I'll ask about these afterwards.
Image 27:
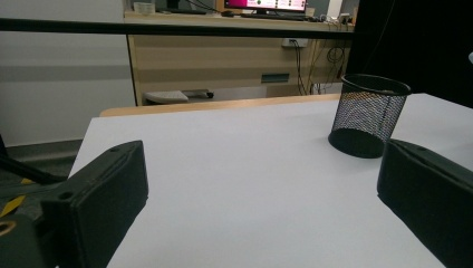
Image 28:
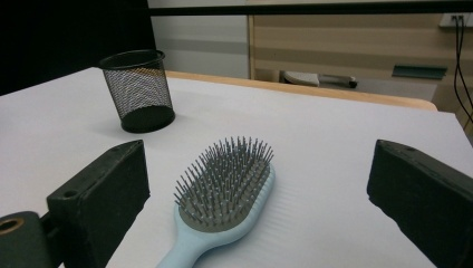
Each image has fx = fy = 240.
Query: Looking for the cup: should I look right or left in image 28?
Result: Left
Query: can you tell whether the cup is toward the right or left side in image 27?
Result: Right
